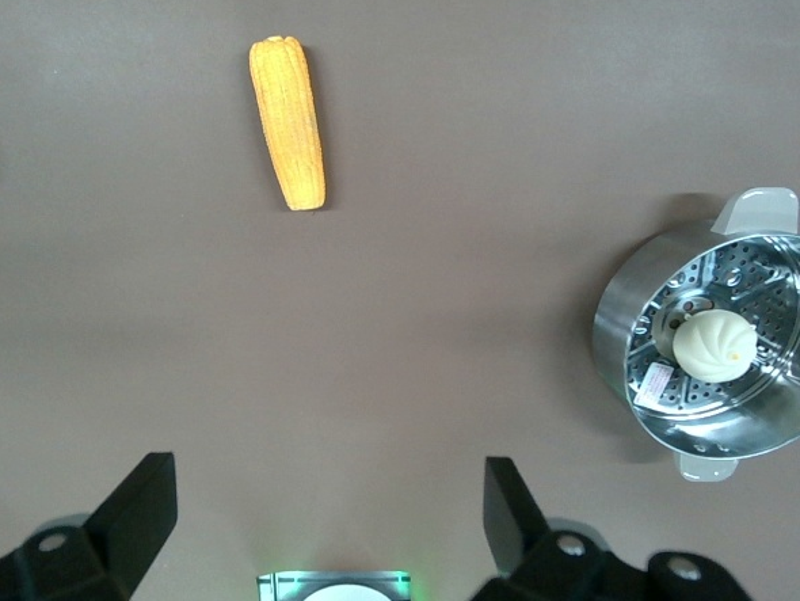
Q: Which way is the corn @ column 277, row 59 from the gripper, left or right? Answer in JSON.
A: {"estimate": "left"}
Q: How much farther forward along the approach axis is the corn @ column 277, row 59 than the fingertips in millimetres? Answer in JSON.
A: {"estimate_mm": 316}
Q: which way in the cam pic up or down so the jaws face the corn @ column 277, row 59
Answer in JSON.
A: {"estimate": "up"}
